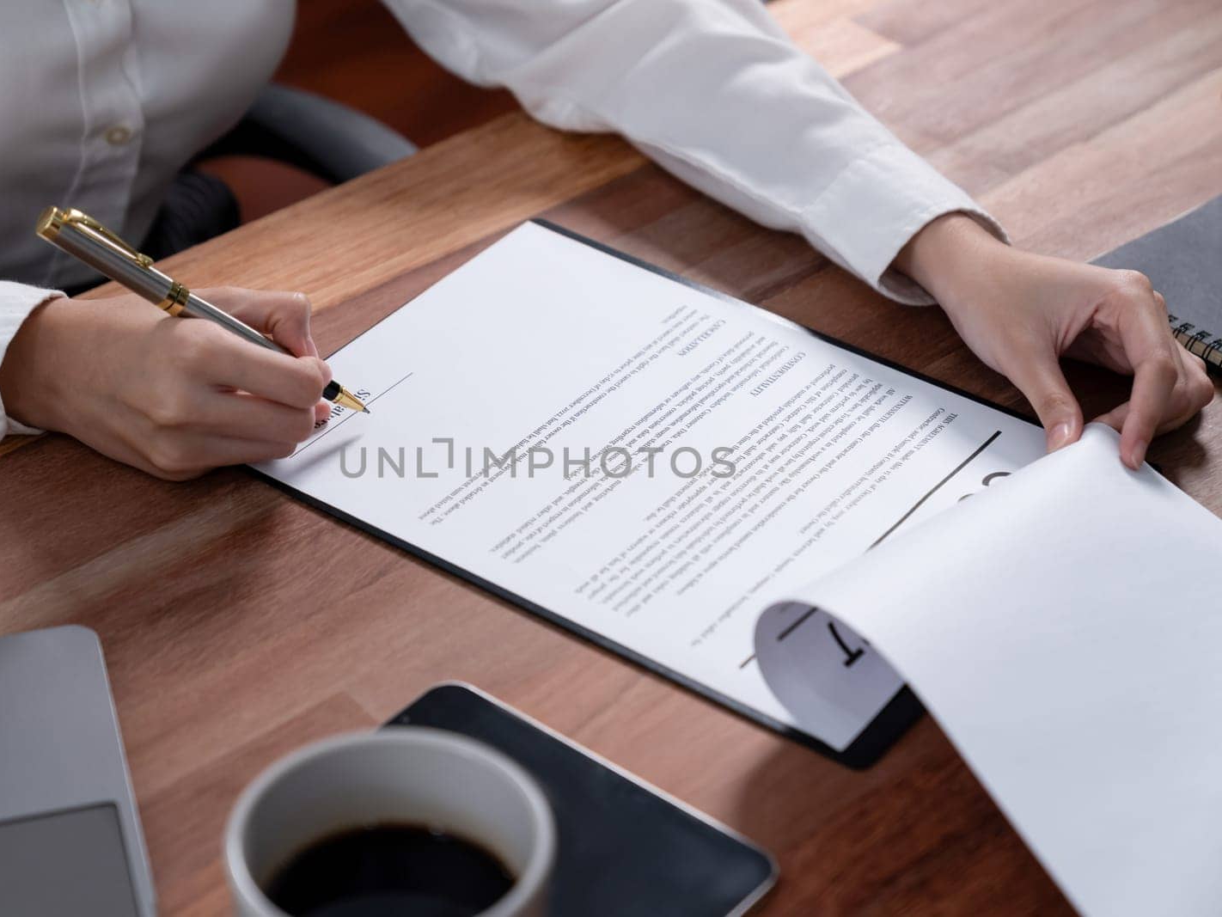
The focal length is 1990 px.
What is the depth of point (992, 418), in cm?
72.3
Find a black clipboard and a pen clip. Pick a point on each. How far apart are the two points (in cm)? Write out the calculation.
Black clipboard: at (851, 752), depth: about 61.3 cm
Pen clip: at (89, 229), depth: about 67.9 cm
Offset across the image: about 30.2 cm
Depth offset = 67.9 - 61.3 = 6.6 cm
Straight-line distance = sqrt(offset across the image^2 + depth offset^2) = sqrt(30.2^2 + 6.6^2) = 30.9 cm
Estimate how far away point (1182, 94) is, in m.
0.912
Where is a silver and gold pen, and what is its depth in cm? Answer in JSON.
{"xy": [153, 282], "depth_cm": 69.4}
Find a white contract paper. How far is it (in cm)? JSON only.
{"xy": [644, 455], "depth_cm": 70.7}
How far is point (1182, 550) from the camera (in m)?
0.643
